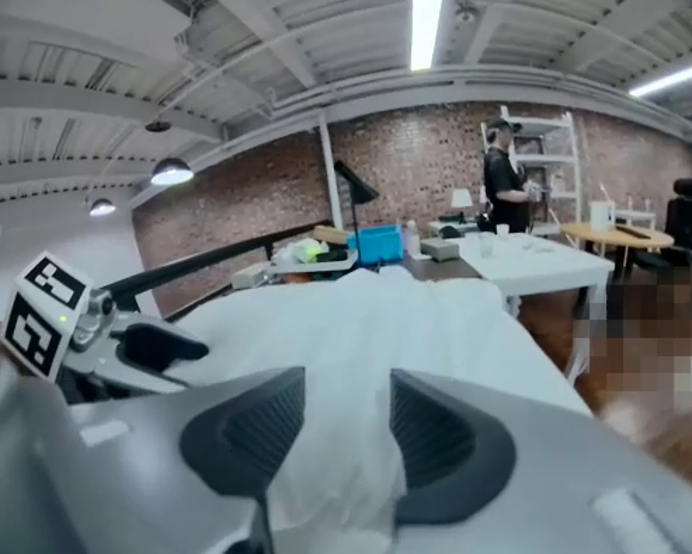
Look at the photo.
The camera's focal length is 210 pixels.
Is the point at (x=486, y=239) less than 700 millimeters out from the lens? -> no
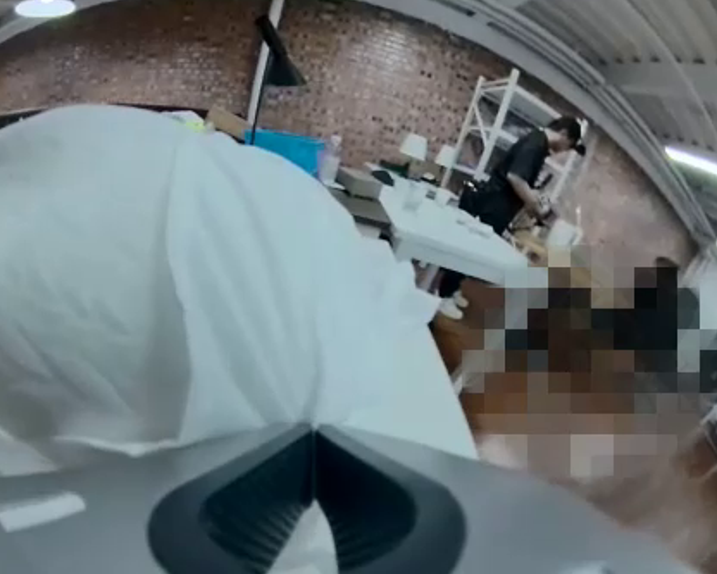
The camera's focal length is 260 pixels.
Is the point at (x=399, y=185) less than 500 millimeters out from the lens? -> no
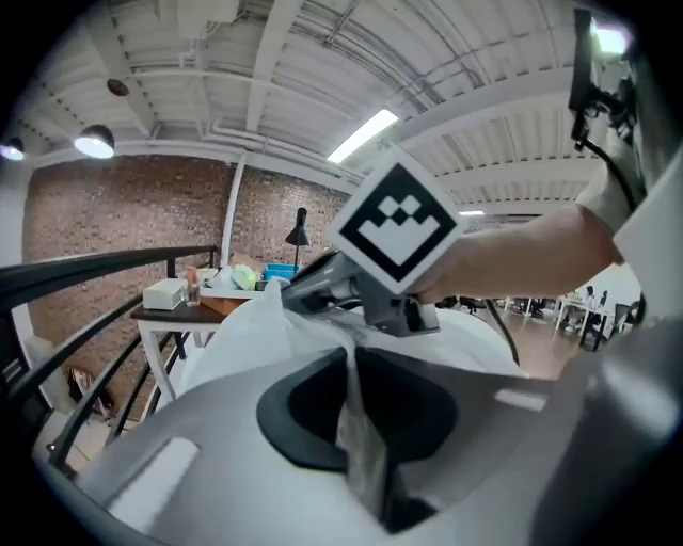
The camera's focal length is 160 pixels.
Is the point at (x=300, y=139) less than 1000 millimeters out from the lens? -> no
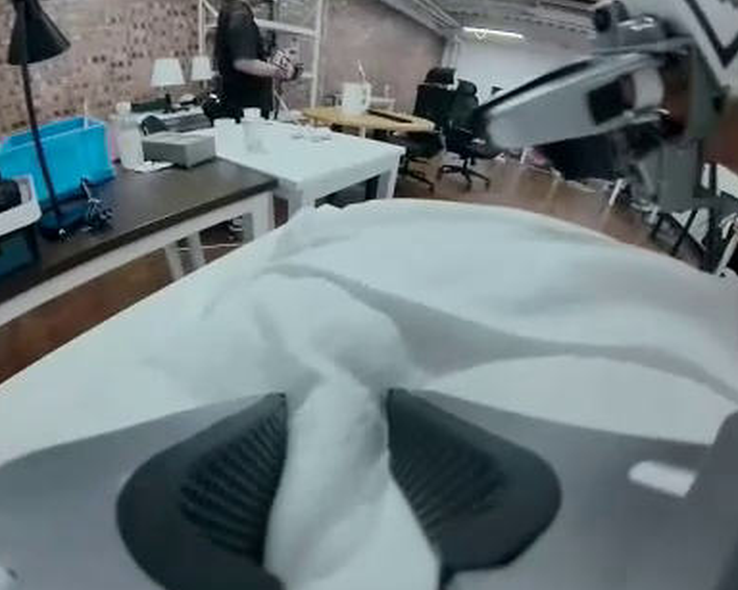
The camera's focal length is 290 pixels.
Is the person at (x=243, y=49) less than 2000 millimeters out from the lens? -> yes
